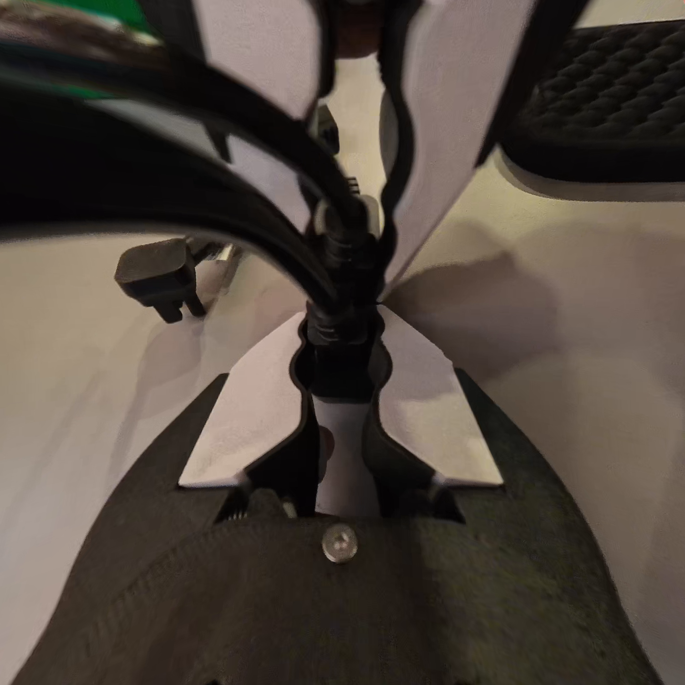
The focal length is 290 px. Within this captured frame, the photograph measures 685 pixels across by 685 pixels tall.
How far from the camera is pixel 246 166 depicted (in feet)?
0.26

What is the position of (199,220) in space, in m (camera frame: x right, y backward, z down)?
(-0.021, -0.042, -0.018)

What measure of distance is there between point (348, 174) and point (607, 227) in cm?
16.6

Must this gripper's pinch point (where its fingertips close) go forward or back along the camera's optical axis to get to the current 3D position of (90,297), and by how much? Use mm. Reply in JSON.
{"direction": "forward", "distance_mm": 52}

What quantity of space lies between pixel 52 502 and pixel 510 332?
261 mm

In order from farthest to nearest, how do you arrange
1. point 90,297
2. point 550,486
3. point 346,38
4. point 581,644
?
1. point 90,297
2. point 346,38
3. point 550,486
4. point 581,644

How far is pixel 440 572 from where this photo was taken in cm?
4.5

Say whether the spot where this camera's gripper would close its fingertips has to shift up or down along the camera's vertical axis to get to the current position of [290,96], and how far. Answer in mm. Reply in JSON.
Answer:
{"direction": "up", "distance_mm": 48}

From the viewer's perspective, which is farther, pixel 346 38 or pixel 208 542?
pixel 346 38

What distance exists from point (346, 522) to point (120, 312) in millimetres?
206

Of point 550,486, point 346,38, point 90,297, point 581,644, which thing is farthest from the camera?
point 90,297

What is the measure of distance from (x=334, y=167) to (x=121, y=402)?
179mm

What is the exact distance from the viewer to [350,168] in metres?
0.21

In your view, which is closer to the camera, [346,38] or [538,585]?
[538,585]

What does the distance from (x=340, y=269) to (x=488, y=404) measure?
0.196ft

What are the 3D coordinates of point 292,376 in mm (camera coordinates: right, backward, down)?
(-16, -90, 11)

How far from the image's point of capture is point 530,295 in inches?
6.37

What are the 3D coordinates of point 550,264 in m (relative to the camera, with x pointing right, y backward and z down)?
(0.121, -0.167, -0.045)

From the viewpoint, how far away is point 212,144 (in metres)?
0.08

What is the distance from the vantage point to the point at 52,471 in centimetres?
15.8

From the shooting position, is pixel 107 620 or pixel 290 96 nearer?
pixel 107 620

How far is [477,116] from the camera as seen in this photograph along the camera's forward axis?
74mm

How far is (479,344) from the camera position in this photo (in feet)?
0.51

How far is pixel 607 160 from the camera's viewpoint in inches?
6.75

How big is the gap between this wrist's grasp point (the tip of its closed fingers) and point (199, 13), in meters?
0.10

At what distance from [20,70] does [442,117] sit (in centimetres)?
7.9

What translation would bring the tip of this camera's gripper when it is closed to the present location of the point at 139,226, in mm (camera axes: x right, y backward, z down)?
(-27, 105, -4)
